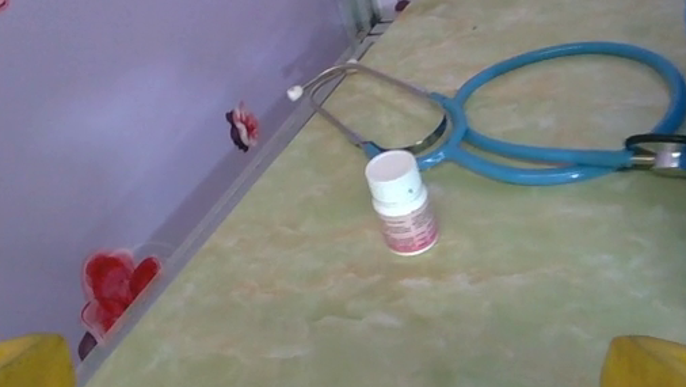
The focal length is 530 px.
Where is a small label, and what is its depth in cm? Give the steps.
Pixel: (408, 234)
Edge pixels: (386, 239), (436, 223)
Size in the image = √((436 - 386)² + (239 - 223)²) = 52 px
True size ≈ 2.7 cm
Depth = focal length × true size / size in the image = 530 × 2.7 / 52 = 27.5 cm
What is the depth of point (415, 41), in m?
0.491
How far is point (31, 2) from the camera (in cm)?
31.8
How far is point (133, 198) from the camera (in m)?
0.388
